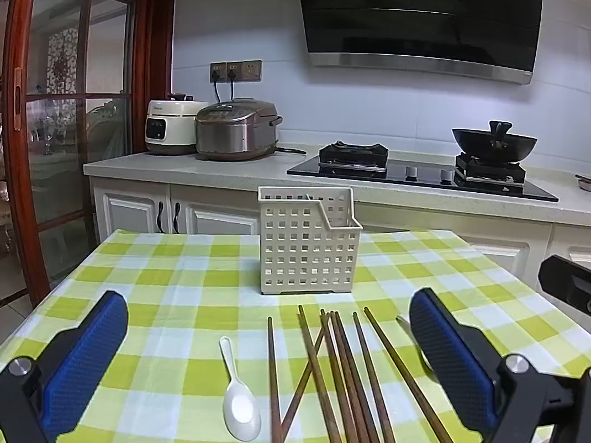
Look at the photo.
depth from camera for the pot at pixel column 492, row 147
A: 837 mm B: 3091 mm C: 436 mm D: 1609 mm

A

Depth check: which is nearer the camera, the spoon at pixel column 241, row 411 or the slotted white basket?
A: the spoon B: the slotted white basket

A

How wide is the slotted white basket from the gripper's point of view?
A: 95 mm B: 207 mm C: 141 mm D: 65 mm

C

